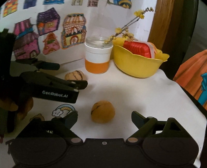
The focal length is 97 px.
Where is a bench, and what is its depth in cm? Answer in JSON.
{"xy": [149, 97], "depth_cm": 26.4}
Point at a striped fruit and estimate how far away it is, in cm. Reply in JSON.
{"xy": [75, 76], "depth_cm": 22.3}
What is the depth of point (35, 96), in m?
0.10
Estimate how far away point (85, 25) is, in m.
0.24
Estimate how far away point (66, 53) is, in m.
0.25
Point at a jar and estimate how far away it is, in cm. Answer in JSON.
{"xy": [97, 55], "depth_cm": 25.8}
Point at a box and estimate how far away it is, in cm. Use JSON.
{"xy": [138, 49], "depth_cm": 26.7}
